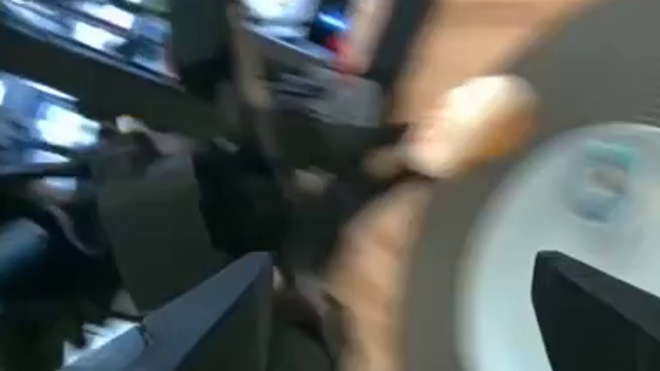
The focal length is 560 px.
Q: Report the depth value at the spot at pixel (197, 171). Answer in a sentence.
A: Its depth is about 22.9 cm.
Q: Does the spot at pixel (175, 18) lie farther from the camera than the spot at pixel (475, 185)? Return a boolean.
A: false
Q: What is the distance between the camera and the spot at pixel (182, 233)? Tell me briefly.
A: 19.7 cm from the camera.
